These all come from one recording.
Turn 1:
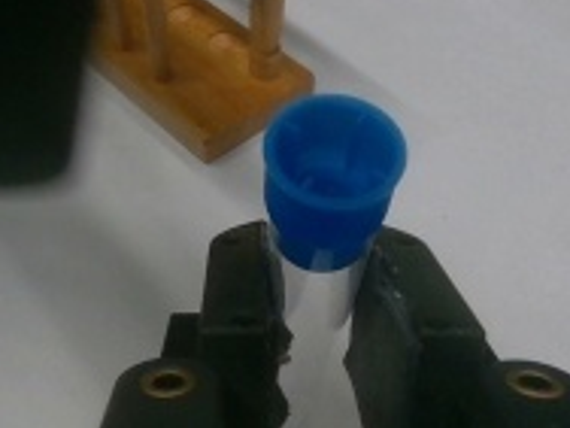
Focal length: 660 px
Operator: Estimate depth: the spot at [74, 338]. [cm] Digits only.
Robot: 23.1
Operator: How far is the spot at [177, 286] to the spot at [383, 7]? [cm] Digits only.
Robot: 21.4
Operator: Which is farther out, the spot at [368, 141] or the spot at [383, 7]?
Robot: spot at [383, 7]
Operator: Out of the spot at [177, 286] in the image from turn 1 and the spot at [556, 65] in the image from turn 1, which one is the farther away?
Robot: spot at [556, 65] in the image from turn 1
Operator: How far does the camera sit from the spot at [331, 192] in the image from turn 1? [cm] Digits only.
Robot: 7.2
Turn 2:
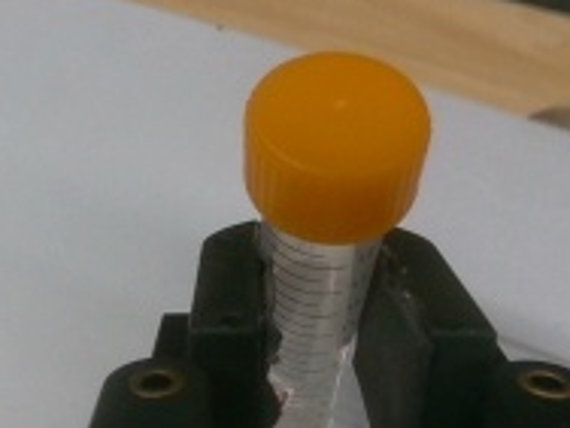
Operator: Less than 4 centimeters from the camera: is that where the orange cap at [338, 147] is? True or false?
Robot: false
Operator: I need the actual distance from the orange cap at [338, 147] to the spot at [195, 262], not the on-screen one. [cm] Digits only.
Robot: 15.4
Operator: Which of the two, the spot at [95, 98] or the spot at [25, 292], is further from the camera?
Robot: spot at [95, 98]
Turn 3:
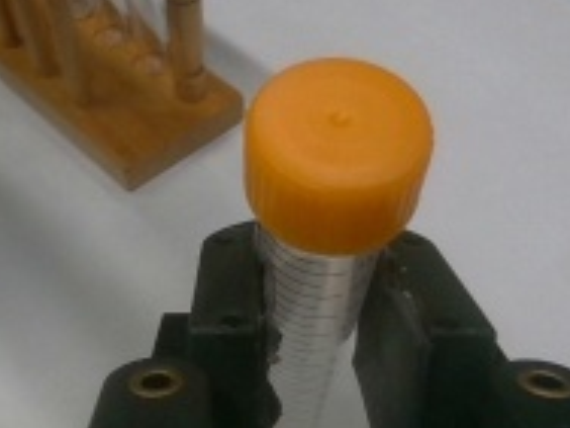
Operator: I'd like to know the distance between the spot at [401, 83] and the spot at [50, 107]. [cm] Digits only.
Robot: 25.5
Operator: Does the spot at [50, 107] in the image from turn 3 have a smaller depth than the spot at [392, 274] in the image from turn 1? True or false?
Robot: false
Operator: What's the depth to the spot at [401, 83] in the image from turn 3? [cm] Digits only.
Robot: 6.2
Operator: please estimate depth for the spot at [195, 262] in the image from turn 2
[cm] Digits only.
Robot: 20.8
